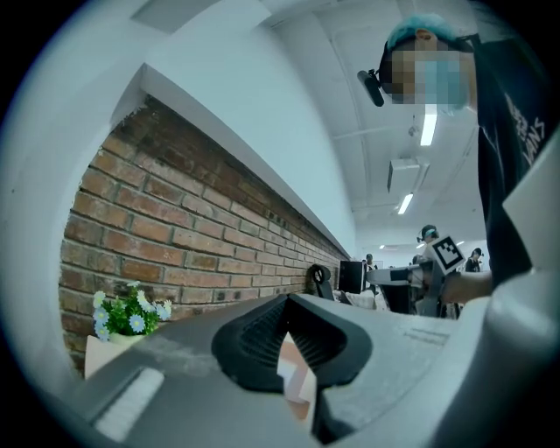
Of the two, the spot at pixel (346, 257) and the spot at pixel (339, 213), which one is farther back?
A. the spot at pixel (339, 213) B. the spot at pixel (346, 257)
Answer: B. the spot at pixel (346, 257)
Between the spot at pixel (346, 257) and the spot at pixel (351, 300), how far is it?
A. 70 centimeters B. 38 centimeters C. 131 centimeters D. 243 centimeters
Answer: C. 131 centimeters
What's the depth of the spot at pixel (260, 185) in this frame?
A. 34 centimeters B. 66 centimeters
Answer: B. 66 centimeters
